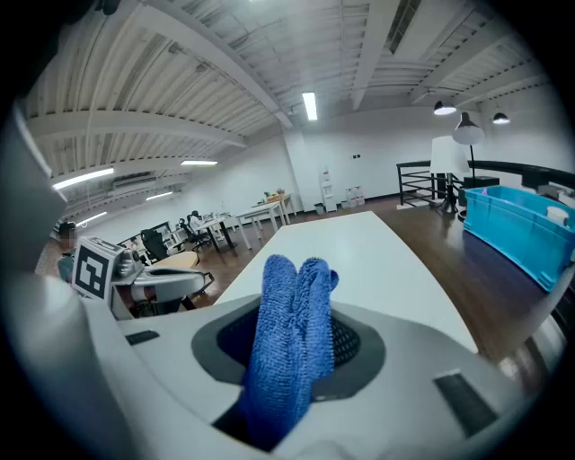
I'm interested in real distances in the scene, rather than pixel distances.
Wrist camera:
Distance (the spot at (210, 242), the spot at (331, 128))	5.21 meters.
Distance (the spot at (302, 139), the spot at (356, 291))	4.17 meters.
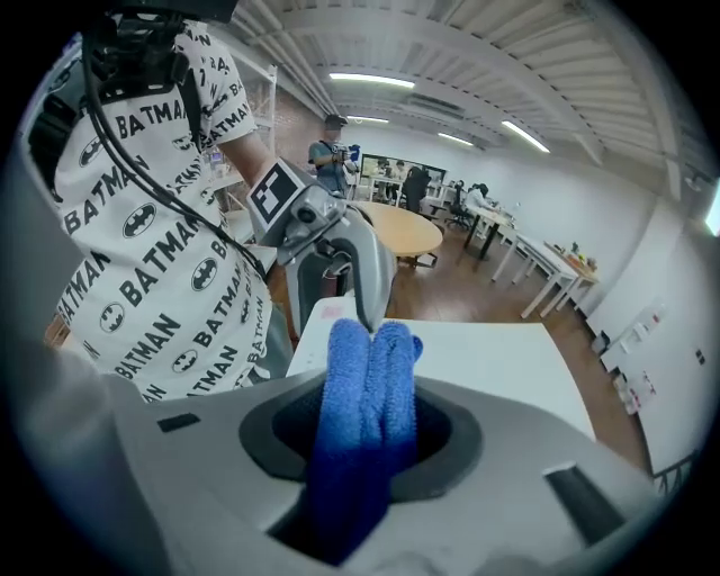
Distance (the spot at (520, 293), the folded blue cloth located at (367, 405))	3.19 meters.
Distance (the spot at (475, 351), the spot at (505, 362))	0.11 meters.
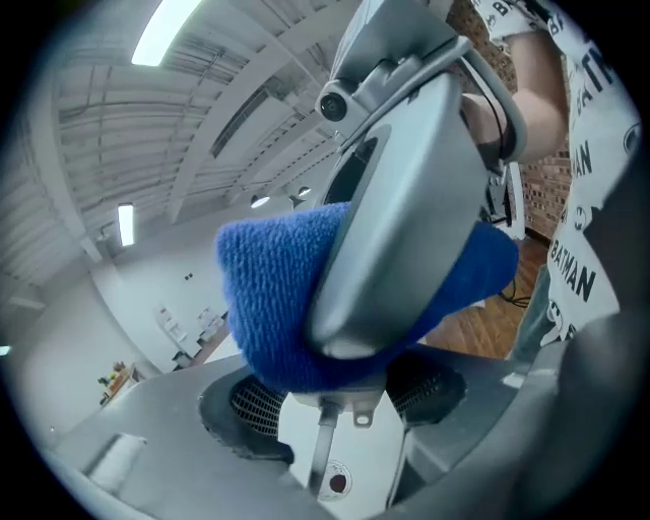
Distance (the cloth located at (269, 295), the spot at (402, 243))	0.05 meters.
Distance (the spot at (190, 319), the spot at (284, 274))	4.10 meters.
